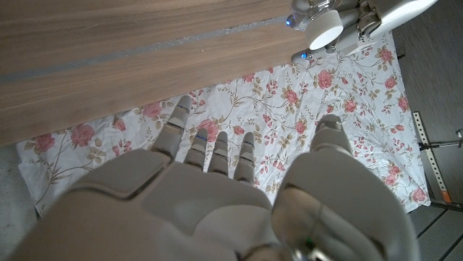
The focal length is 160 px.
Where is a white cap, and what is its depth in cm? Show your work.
Pixel: (325, 28)
Edges: (316, 18), (330, 41)
Span in pixels = sqrt((330 - 316)^2 + (41 - 18)^2) = 27 px
True span ≈ 3.1 cm
Distance = focal length * true span / span in pixels = 160 * 3.1 / 27 = 18.4 cm
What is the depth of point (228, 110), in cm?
60.7
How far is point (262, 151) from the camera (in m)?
0.627
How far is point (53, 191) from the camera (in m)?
0.437
